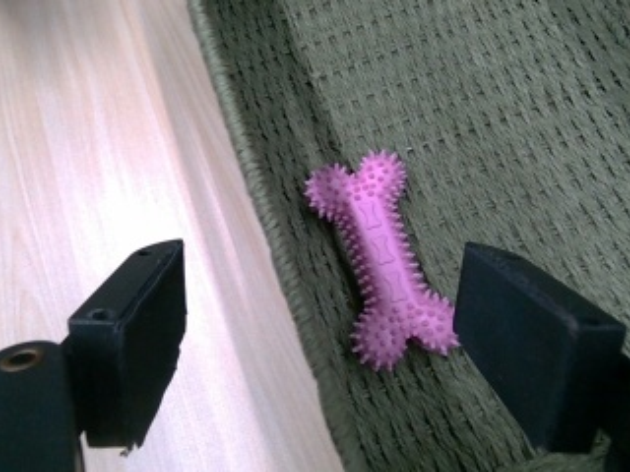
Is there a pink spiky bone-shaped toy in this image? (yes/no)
Yes.
